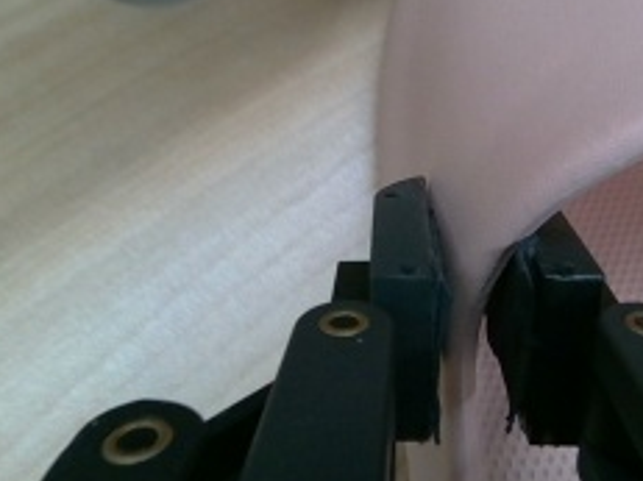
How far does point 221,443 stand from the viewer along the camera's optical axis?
0.225 ft

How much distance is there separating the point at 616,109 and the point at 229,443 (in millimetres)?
63

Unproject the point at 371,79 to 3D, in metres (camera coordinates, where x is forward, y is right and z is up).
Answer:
(0.161, 0.014, 0.043)

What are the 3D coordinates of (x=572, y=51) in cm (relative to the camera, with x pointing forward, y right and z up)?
(8.3, 3.6, 2.8)

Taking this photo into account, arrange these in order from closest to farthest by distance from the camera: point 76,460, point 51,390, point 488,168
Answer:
1. point 76,460
2. point 488,168
3. point 51,390

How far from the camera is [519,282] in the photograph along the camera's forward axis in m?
0.082

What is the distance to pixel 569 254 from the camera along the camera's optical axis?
0.080 m

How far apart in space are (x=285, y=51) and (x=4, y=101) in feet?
0.238

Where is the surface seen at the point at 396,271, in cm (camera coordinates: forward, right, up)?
(8.0, 1.0, -0.4)

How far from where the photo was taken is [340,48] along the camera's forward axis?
0.163m

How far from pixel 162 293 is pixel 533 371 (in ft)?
0.318

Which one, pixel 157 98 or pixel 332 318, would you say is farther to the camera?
pixel 157 98

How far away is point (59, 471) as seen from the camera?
0.197ft

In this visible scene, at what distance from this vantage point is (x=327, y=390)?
64mm

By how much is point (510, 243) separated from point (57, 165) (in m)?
0.121

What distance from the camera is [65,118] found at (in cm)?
16.2

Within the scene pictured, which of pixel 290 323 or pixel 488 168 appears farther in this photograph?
pixel 290 323

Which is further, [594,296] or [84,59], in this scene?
[84,59]

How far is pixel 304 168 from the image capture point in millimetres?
156

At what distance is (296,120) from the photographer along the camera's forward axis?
159mm

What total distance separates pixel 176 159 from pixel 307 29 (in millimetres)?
50

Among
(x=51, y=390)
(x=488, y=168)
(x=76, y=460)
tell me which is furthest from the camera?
(x=51, y=390)

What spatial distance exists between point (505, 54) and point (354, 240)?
69 mm
